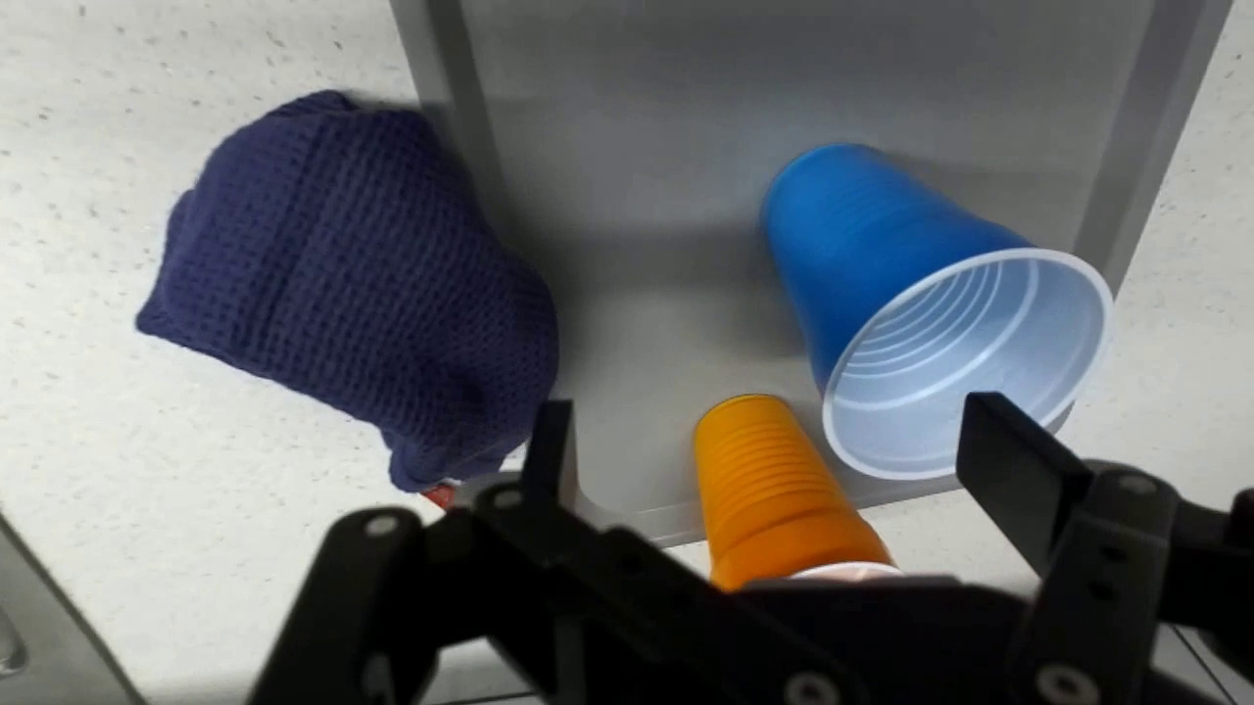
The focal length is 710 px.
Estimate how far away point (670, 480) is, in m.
0.42
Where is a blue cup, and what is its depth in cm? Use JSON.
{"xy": [946, 311], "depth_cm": 26.8}
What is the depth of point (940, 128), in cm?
30.2
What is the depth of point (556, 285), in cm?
32.2
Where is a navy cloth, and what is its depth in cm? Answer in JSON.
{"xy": [341, 282], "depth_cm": 21.6}
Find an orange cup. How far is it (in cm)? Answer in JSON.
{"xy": [786, 527], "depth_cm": 30.3}
